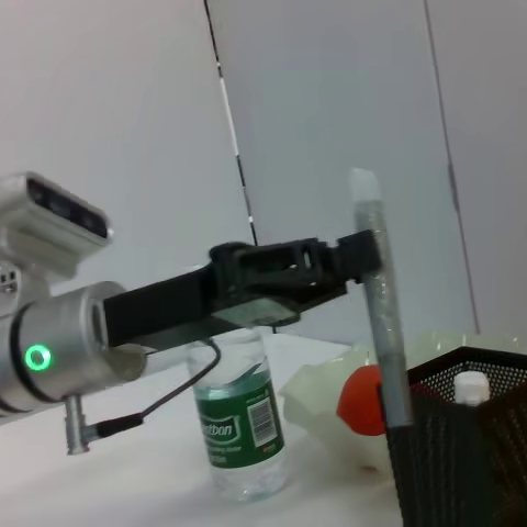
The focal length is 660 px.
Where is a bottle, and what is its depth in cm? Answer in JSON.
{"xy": [236, 400], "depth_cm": 48.2}
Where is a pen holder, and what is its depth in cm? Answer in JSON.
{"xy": [497, 461], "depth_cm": 31.6}
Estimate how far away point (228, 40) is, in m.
0.94
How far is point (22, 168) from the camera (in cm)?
85.0
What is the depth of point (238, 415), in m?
0.48
